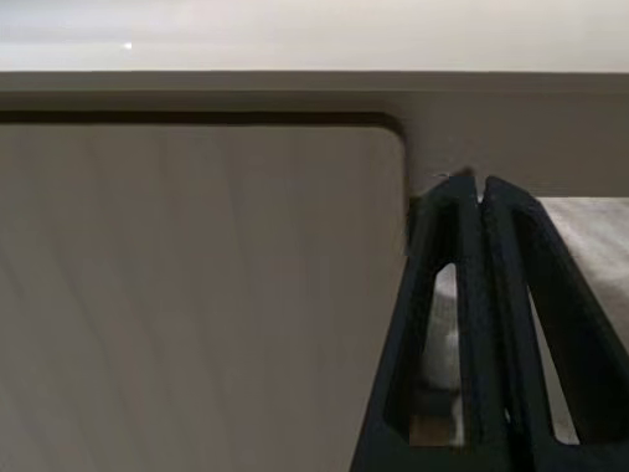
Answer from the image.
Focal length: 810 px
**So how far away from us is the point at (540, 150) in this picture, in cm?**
I'd estimate 50.6cm.

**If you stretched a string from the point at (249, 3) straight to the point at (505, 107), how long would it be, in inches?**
Around 7.4in, point to point.

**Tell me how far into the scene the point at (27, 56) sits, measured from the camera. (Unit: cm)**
Around 51.5cm.

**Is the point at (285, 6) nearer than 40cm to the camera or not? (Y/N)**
N

